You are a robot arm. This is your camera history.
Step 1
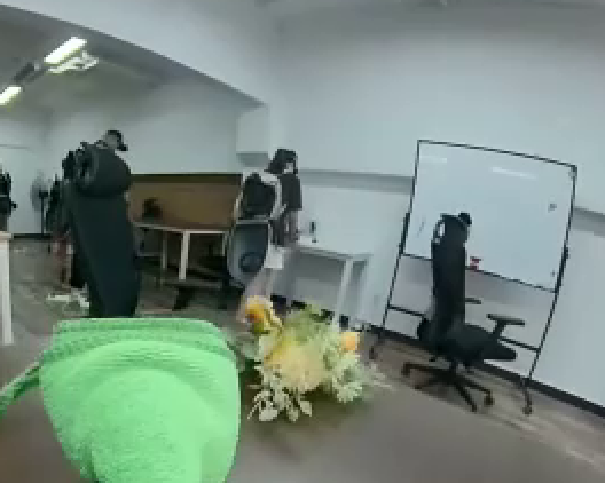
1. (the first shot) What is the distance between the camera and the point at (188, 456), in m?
0.08
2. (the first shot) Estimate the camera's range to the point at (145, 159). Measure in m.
4.66
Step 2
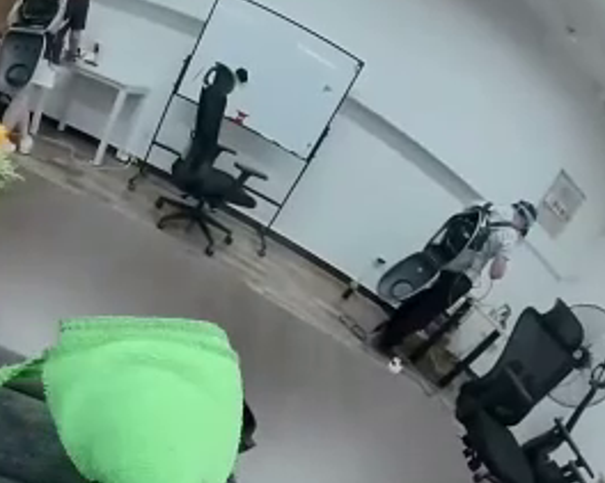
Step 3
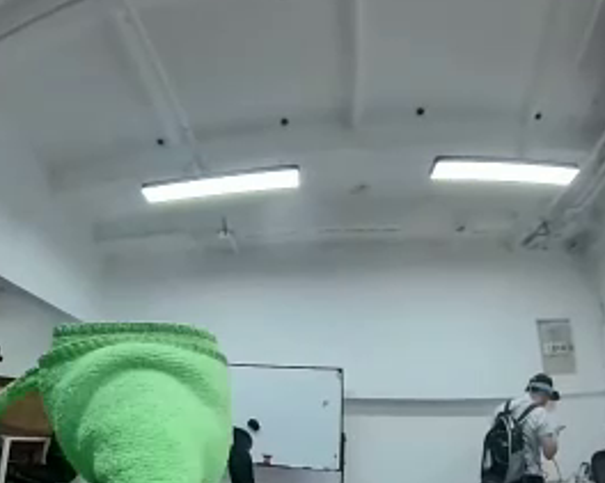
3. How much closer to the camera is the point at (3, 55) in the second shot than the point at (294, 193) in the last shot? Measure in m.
1.73
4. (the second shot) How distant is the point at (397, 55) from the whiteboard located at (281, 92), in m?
1.06
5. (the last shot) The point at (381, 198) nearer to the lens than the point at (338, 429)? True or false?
false
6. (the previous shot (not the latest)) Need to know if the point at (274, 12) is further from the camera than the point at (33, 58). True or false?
true
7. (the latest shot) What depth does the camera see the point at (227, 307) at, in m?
3.57
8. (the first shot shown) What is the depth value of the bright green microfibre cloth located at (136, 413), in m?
0.08
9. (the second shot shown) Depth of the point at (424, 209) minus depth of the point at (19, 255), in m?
3.20
